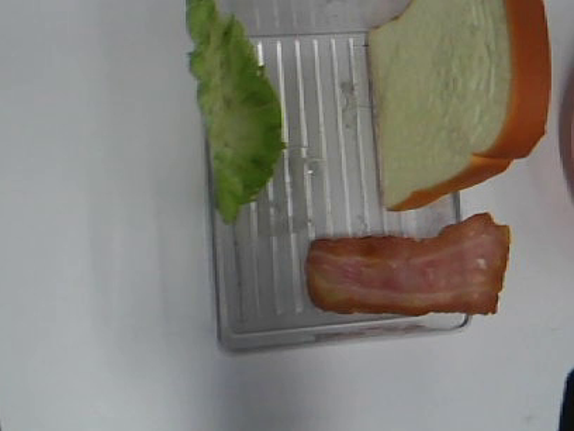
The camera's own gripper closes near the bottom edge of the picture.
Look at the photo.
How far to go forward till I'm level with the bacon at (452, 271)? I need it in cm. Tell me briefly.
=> The bacon at (452, 271) is 23.4 centimetres ahead.
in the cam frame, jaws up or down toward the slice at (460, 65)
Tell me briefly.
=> I'd say up.
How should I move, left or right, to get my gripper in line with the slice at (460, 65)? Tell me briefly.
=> Right for the slice at (460, 65).
